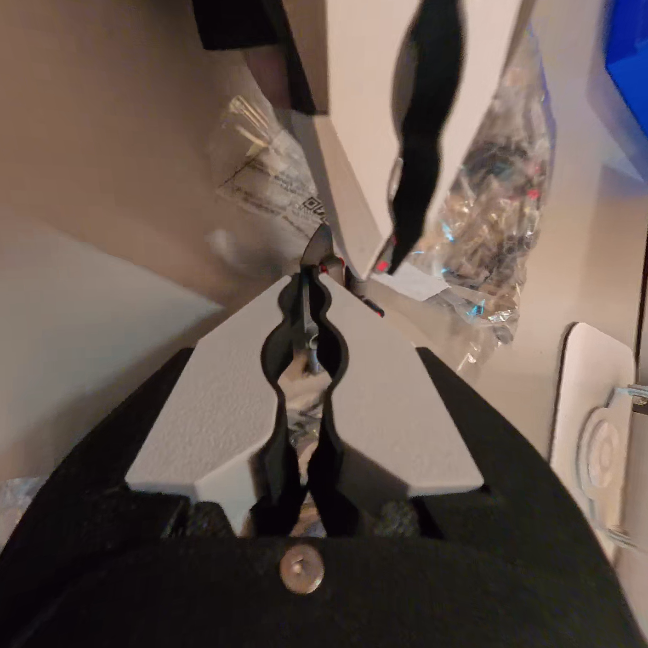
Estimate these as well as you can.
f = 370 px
what is distance between the spot at x=610, y=21 and the spot at x=472, y=494
[A] 50.4cm [B] 27.1cm
Answer: A
what is distance between the spot at x=54, y=233 and the spot at x=271, y=467
[A] 36.1cm [B] 10.9cm [C] 65.8cm [D] 19.8cm
Answer: B
what is distance between the spot at x=223, y=151 and the spot at x=541, y=26
[A] 6.6cm [B] 14.0cm [C] 29.9cm
Answer: C
Which sits further from the lens, the spot at x=610, y=21 or the spot at x=472, y=494?
[A] the spot at x=472, y=494 [B] the spot at x=610, y=21
Answer: B
Which one's nearer, the spot at x=375, y=139 or the spot at x=271, y=467?
[A] the spot at x=271, y=467 [B] the spot at x=375, y=139
Answer: A
Estimate the distance from the camera to the spot at x=541, y=26.
[A] 14.2cm [B] 7.0cm [C] 29.1cm
Answer: C
What distance separates the spot at x=223, y=151 from the camera?
[A] 23.7cm [B] 15.0cm
Answer: B
